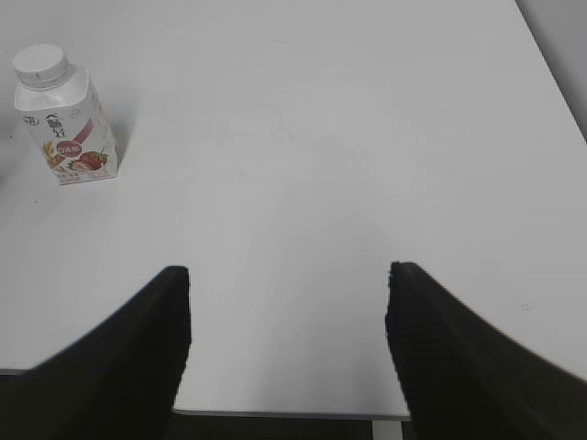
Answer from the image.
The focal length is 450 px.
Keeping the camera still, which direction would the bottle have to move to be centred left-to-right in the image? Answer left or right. right
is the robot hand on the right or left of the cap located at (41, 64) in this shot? right
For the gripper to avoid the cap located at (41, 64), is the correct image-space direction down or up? down
